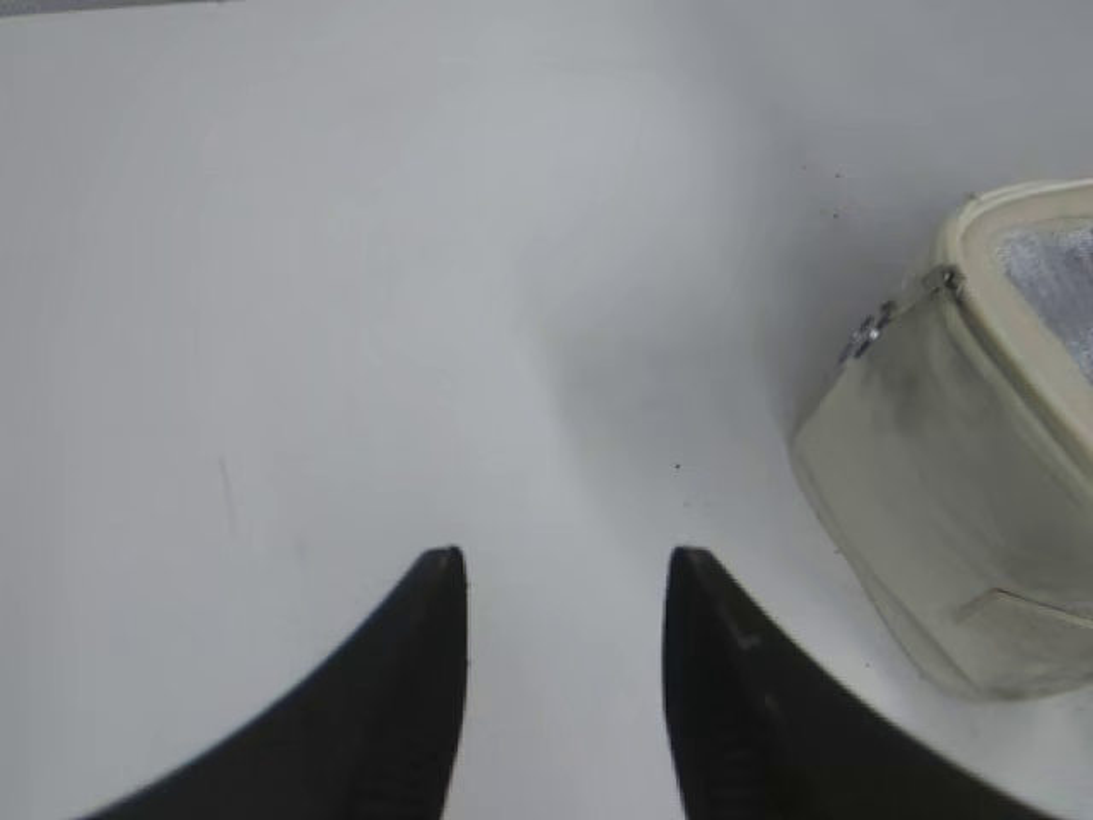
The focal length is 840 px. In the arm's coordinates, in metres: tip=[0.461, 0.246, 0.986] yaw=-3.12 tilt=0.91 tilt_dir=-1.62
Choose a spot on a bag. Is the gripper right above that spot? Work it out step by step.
Bag: pixel (957, 462)
Spot straight below the gripper: (506, 785)
Error right in the picture ~ 0.136 m
Error up in the picture ~ 0.085 m
Picture right, in the arm's axes = (cos(yaw), sin(yaw)) = (cos(-3.12), sin(-3.12)) = (-1.000, -0.022)
Picture up, in the arm's axes = (-sin(yaw), cos(yaw)) = (0.022, -1.000)
Move = error right * picture right + error up * picture up = 0.136 * (-1.000, -0.022) + 0.085 * (0.022, -1.000) = (-0.134, -0.088) m
Target = tip + move = (0.461, 0.246) + (-0.134, -0.088) = (0.327, 0.158) m
Distance to move = sqrt((-0.134)**2 + (-0.088)**2) = 0.160 m
Lined up (within 0.02 m)? 0.160 >= 0.02, so no
